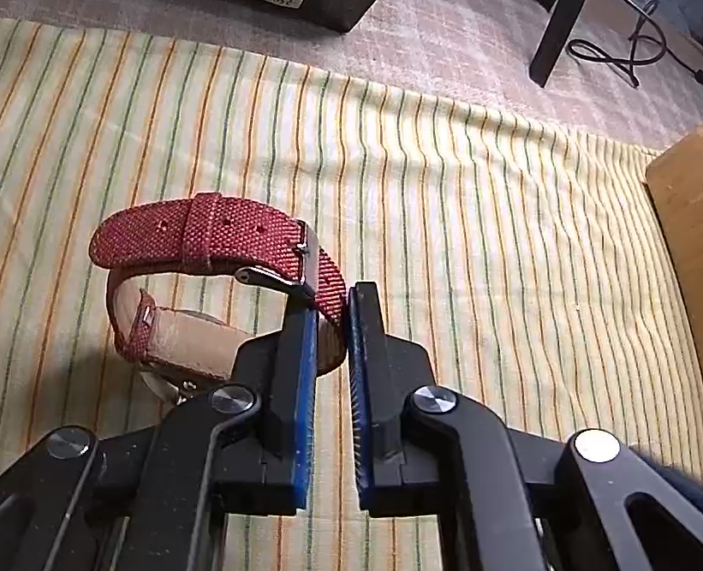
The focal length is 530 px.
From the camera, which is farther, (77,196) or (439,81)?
(439,81)

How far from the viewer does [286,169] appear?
194mm

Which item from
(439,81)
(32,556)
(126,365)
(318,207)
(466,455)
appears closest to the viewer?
(32,556)

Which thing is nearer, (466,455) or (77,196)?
(466,455)

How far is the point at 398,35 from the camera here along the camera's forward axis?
266mm

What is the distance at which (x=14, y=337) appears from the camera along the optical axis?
131 mm

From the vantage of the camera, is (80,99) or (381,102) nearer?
(80,99)

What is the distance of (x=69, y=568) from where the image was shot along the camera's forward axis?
0.184 ft

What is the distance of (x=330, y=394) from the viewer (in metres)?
0.172

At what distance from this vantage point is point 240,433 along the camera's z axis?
0.275ft

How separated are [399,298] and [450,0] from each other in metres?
0.221

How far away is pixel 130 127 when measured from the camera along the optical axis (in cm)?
17.0

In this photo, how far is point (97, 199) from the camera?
157 millimetres

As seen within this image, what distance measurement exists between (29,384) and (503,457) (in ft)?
0.409

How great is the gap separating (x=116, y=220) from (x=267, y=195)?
8.5 centimetres

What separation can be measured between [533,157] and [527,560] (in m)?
0.238

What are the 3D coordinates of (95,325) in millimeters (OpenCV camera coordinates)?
(-75, 15, 145)

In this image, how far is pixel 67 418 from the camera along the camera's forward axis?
132mm

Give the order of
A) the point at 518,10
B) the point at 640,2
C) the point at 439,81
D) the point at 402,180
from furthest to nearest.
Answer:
the point at 640,2
the point at 518,10
the point at 439,81
the point at 402,180

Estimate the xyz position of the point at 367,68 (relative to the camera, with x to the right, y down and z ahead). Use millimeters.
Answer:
(9, -105, 243)

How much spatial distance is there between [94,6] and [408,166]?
0.507 ft

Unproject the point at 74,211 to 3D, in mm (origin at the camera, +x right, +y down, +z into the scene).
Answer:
(-89, -20, 152)

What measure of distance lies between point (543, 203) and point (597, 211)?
0.047 m
